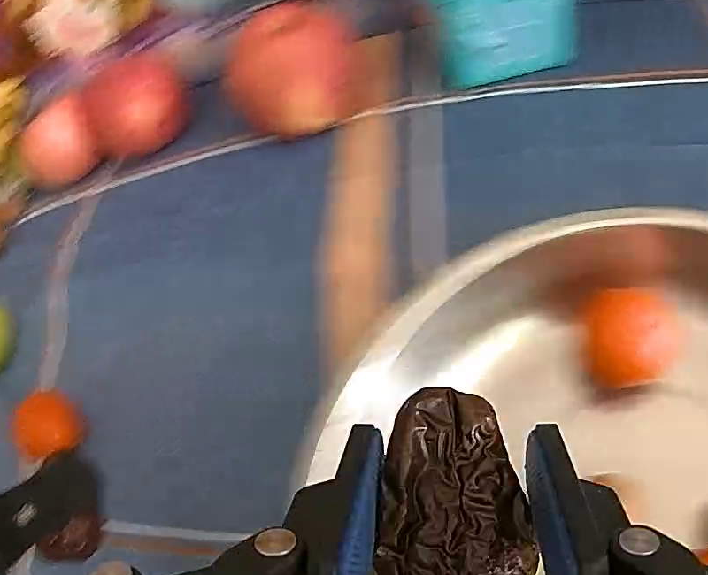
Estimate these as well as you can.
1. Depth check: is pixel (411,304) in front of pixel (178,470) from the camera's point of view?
yes
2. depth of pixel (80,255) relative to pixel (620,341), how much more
15.8cm
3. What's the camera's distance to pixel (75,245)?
33.0cm
